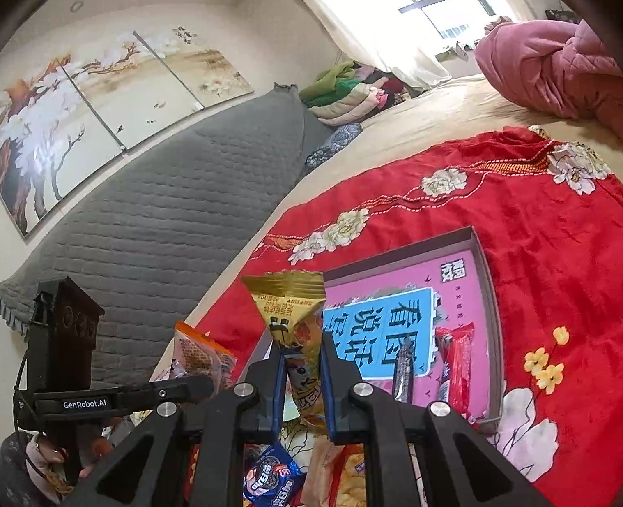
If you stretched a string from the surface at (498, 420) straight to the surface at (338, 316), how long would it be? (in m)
0.250
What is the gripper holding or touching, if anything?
A gold snack packet
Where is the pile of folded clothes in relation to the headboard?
The pile of clothes is next to the far end of the grey headboard.
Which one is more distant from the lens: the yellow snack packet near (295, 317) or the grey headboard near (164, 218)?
grey headboard
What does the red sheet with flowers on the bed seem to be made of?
Fabric
